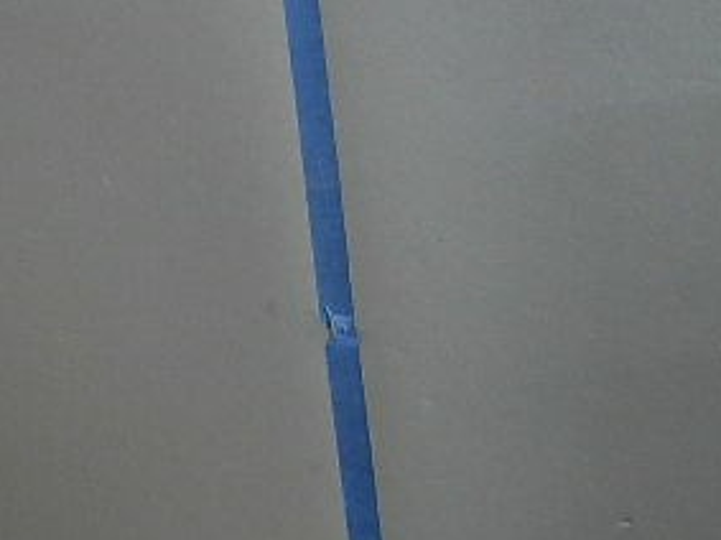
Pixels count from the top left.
Estimate the distance from the camera to point x=658, y=141. 0.354 m
Is point x=105, y=133 less than 0.5 m out from the lens? True or false? true
Work out how far point x=599, y=362 is from the camera's viewpoint. 0.358 m
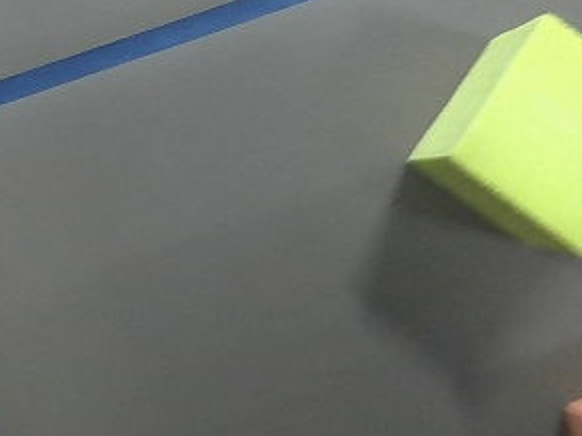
Estimate the distance from the camera to point x=409, y=27. 0.387 m
Is point x=67, y=213 less than 0.2 m out from the lens? True or false? false
Work out how far point x=571, y=247 is from the camera's viewpoint. 0.336 m
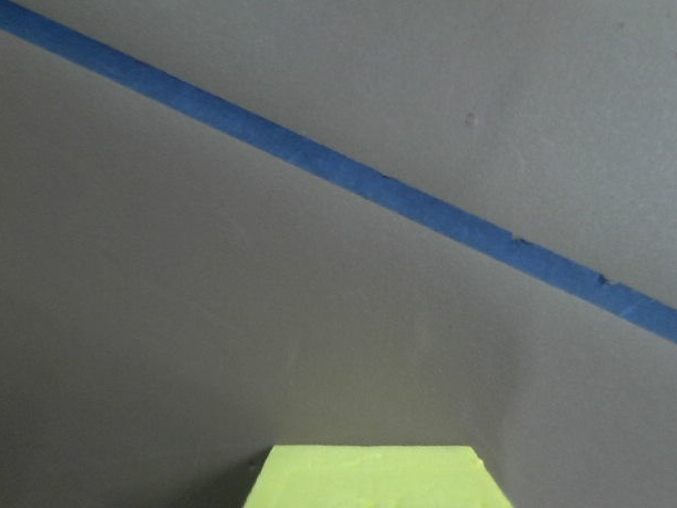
Estimate the distance from the camera to point x=130, y=92. 0.170 m
Is point x=135, y=77 less than 0.3 m out from the lens? True or false? true
Work out how far point x=388, y=378 is from the camera's viewpoint. 0.162 m
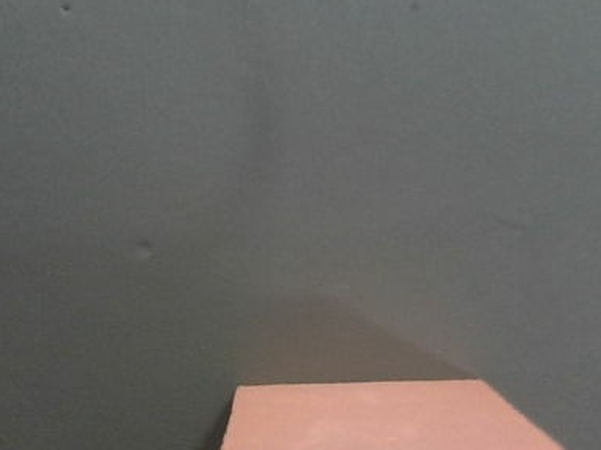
Estimate the distance from the camera to point x=43, y=24. 0.184 m
Is point x=155, y=163 less than 0.4 m out from the lens? True or false? true
Work out how far point x=565, y=8 is from the camera's viewpoint. 0.185 m
